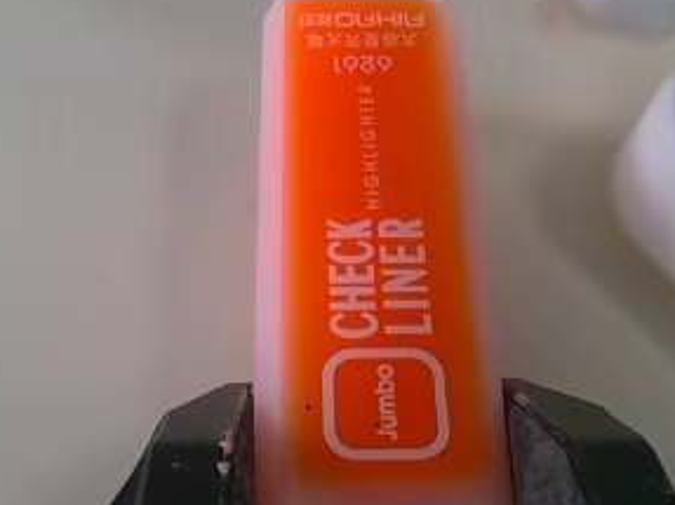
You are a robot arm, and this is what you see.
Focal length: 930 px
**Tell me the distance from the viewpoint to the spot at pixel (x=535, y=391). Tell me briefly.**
The camera is 4 inches from the spot at pixel (x=535, y=391).

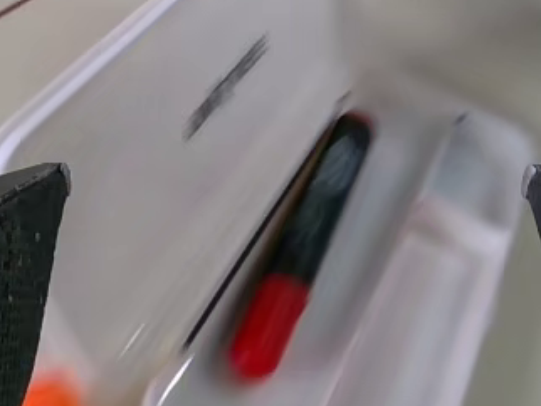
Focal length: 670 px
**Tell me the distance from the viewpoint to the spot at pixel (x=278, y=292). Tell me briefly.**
The camera is 9 inches from the spot at pixel (x=278, y=292).

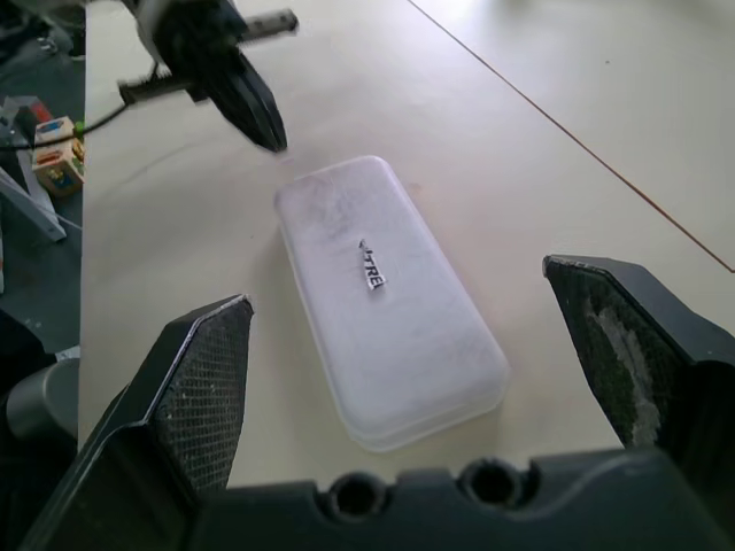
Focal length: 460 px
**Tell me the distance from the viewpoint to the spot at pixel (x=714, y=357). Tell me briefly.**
The camera is 2 inches from the spot at pixel (x=714, y=357).

